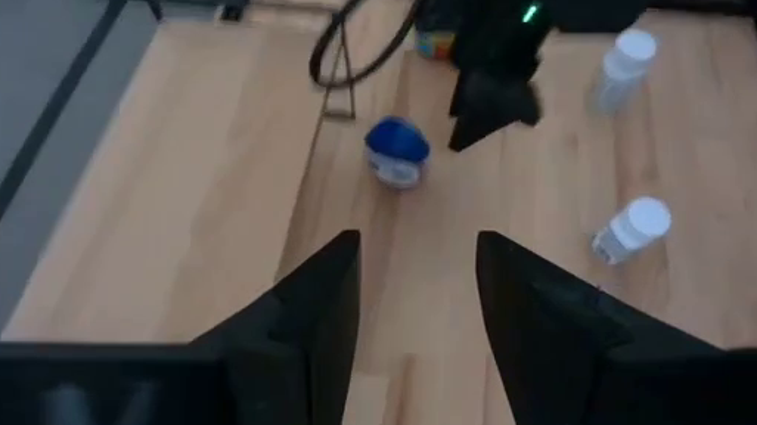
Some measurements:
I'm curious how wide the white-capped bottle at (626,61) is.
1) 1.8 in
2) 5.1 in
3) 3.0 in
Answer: 1
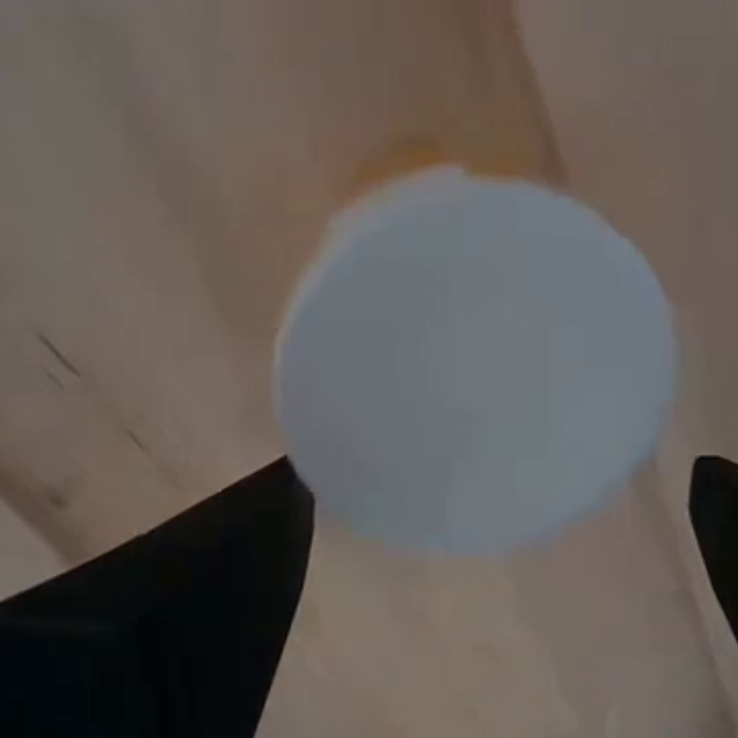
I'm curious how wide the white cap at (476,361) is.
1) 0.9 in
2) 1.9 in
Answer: 2
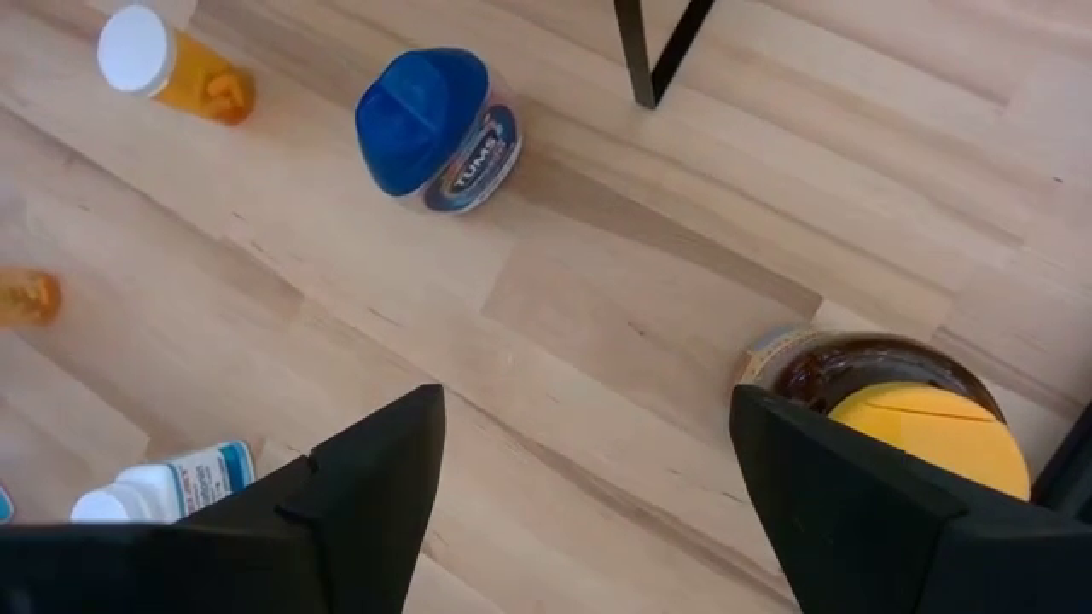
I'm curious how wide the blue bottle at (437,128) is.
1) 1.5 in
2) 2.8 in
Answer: 2
